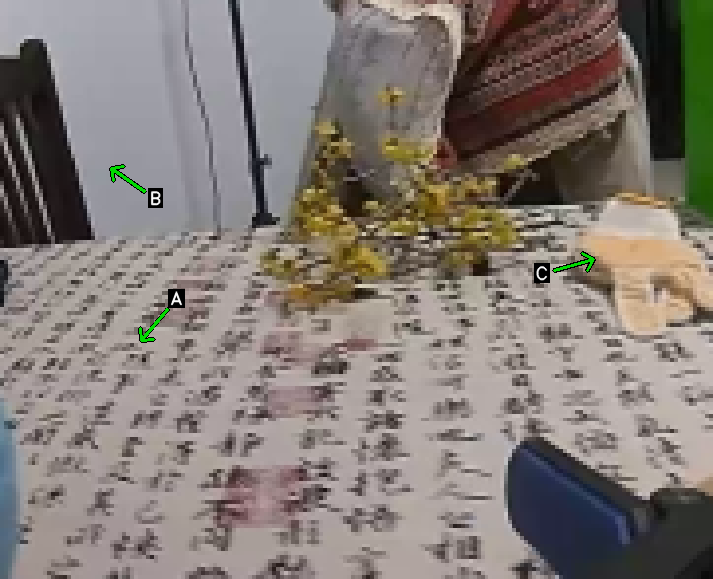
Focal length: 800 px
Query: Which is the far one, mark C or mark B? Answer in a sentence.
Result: Out of mark C and mark B, the one further from the camera is mark B.
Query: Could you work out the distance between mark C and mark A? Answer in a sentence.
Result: Between mark C and mark A, the distance is 13.5 in.
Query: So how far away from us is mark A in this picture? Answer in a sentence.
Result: Mark A sits 22.2 in from the camera.
